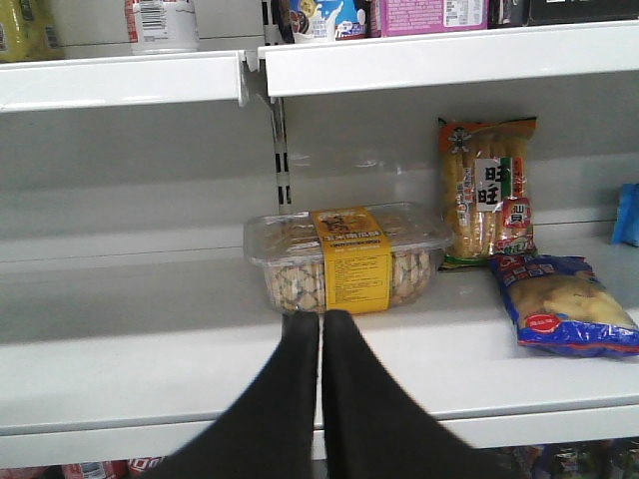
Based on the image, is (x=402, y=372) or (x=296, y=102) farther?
(x=296, y=102)

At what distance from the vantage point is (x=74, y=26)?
0.646 metres

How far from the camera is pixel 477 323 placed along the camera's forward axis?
1.792 feet

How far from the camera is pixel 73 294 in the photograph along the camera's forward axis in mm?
688

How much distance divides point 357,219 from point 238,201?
216 mm

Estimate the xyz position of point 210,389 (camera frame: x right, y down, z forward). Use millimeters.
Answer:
(-103, 158, 475)

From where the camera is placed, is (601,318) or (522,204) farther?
(522,204)

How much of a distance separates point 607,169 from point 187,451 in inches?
32.45

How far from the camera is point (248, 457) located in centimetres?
6.2

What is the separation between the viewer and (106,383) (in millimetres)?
496

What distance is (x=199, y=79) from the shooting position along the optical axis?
0.332 m

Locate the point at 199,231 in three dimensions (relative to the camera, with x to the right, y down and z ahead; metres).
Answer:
(-0.183, 0.009, 0.758)

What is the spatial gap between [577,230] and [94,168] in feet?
2.395

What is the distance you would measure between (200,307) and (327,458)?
0.552 m

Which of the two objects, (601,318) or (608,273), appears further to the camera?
(608,273)

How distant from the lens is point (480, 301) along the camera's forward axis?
59.3 cm

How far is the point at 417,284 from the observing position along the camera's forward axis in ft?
1.901

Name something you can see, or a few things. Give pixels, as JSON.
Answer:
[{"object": "clear biscuit tray", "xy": [344, 260]}]
